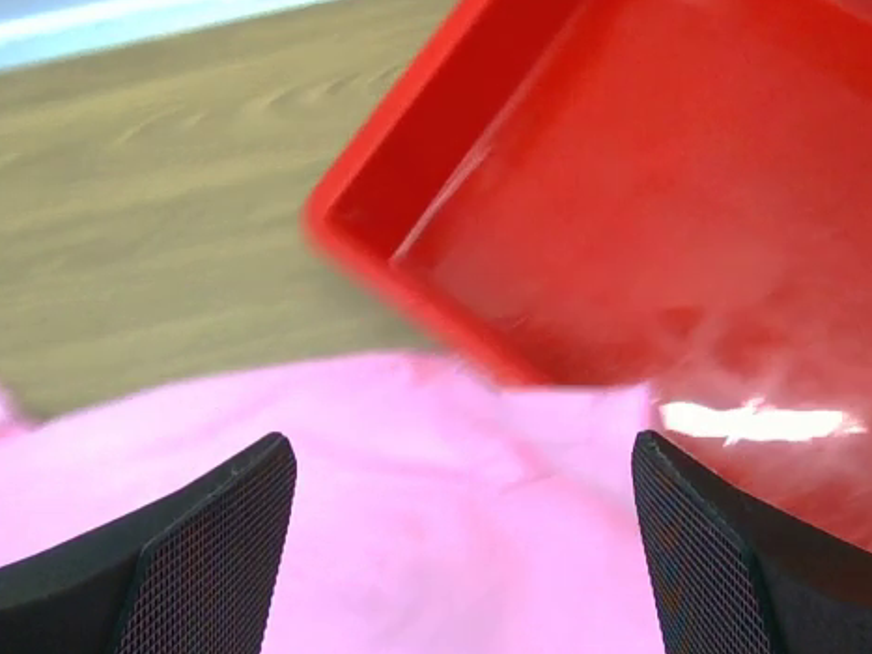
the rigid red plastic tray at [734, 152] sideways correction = Right: 0.136 metres.
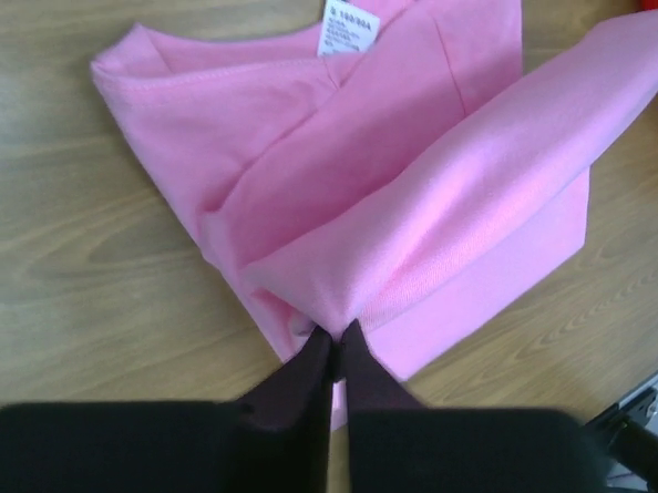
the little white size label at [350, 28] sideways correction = Right: 0.003 metres.
